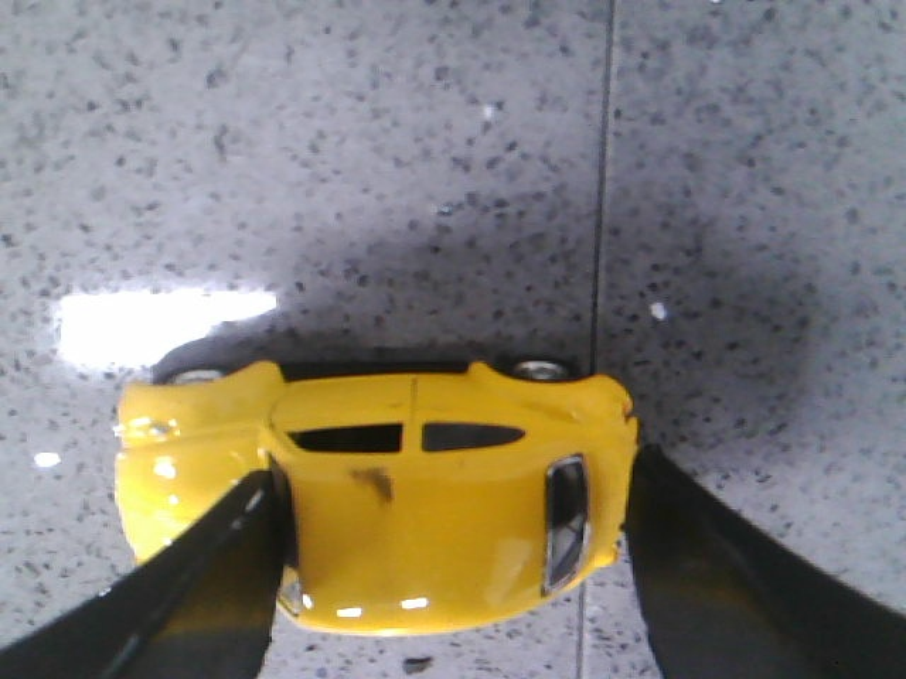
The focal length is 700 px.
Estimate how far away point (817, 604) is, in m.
0.07
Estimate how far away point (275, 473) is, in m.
0.11
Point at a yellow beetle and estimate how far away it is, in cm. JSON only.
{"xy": [457, 495], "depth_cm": 11.0}
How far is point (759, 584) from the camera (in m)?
0.07
